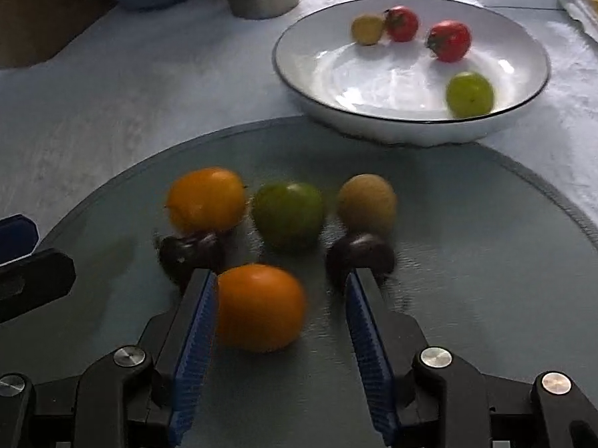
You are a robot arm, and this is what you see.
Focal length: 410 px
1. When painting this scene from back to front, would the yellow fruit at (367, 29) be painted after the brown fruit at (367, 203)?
No.
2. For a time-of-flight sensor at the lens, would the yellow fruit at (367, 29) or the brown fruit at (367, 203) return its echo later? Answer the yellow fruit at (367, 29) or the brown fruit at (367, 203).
The yellow fruit.
